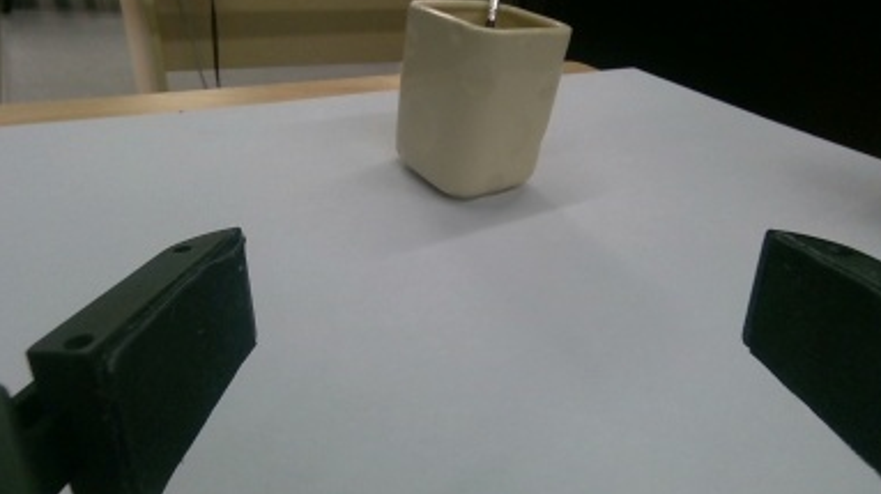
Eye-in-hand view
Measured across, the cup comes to 0.097 m.
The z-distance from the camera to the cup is 0.275 m.
